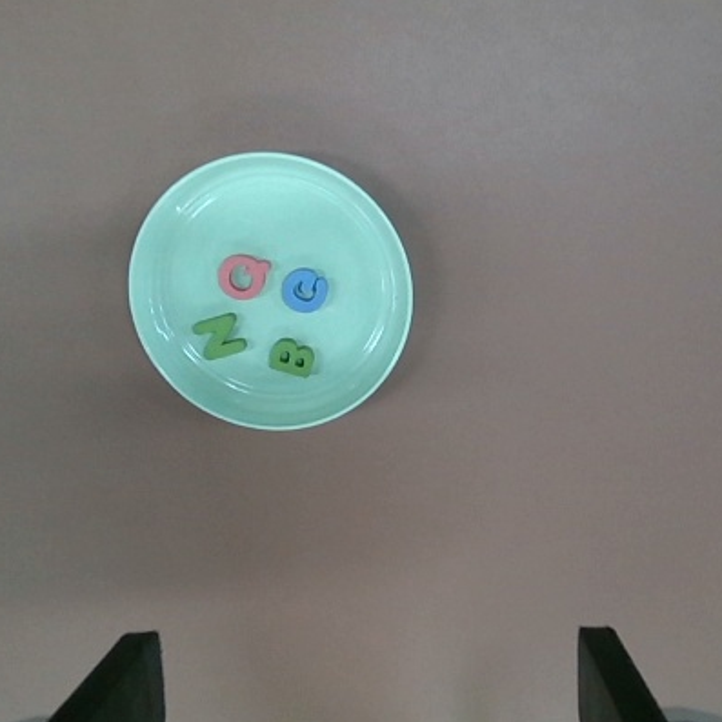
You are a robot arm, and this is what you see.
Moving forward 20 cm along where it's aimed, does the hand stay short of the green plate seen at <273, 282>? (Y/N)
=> Y.
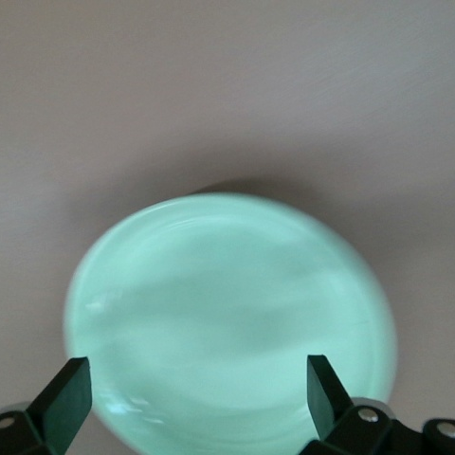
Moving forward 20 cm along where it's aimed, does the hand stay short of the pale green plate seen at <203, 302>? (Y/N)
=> N.
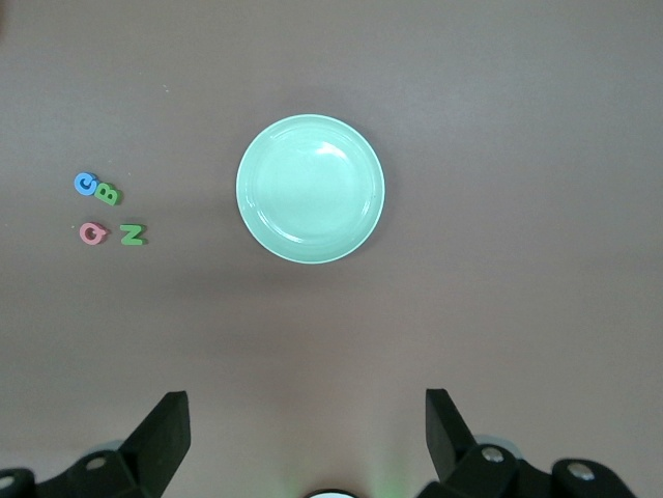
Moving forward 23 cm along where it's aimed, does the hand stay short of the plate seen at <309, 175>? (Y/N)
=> Y.
